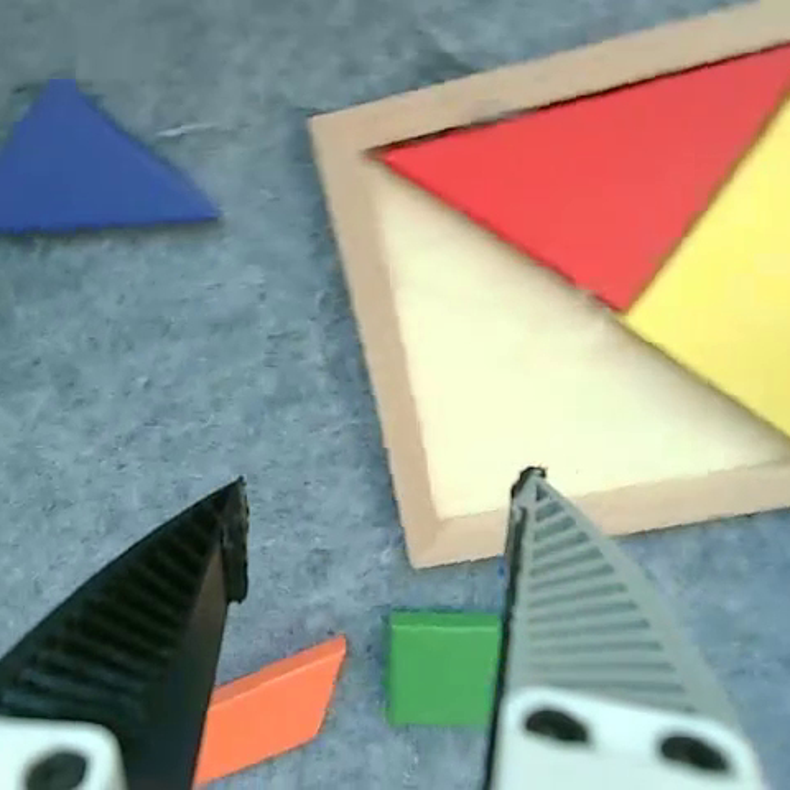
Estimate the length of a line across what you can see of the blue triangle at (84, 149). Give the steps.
Actual size ≈ 3.1 cm
Edges: (82, 91), (87, 229)
Size in the image = √((87 - 82)² + (229 - 91)²) = 138 px
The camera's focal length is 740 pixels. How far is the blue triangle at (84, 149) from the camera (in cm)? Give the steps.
Distance = focal length × actual size / size in the image = 740 × 3.1 / 138 = 16.6 cm
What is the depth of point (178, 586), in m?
0.103
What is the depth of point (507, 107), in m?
0.166
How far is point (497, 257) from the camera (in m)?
0.185
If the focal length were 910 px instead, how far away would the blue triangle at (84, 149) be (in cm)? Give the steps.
Distance = focal length × actual size / size in the image = 910 × 3.1 / 138 = 20.4 cm
